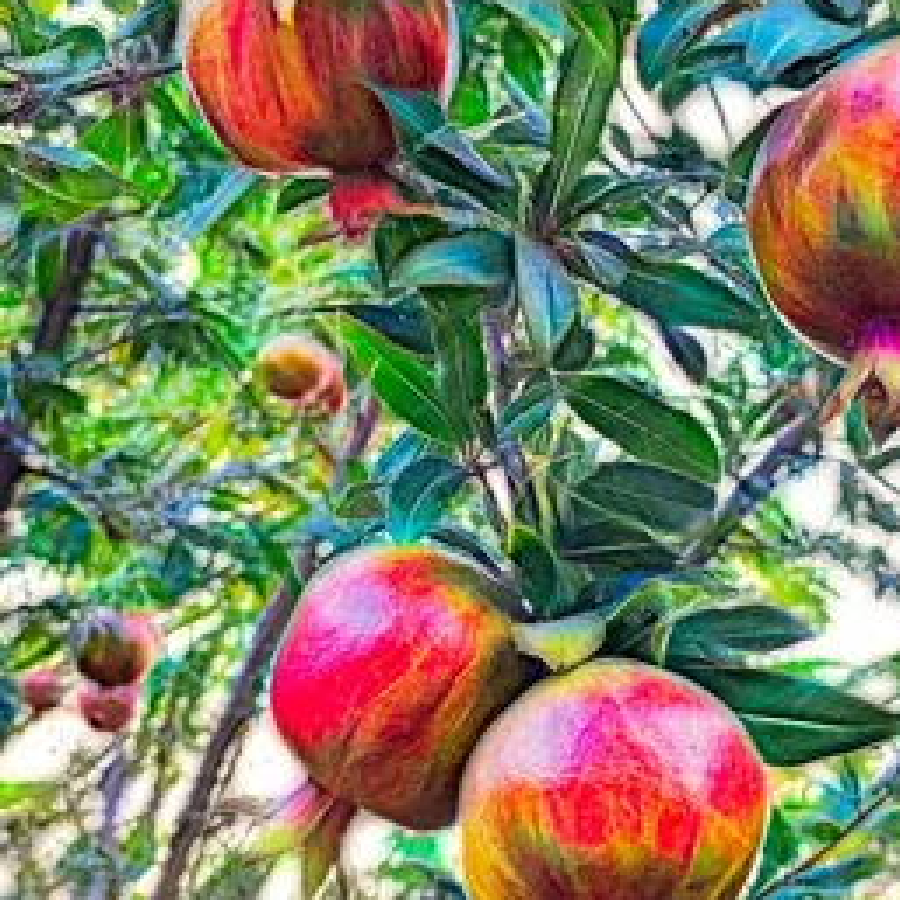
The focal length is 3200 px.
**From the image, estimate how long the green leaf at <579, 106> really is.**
Approx. 0.059m

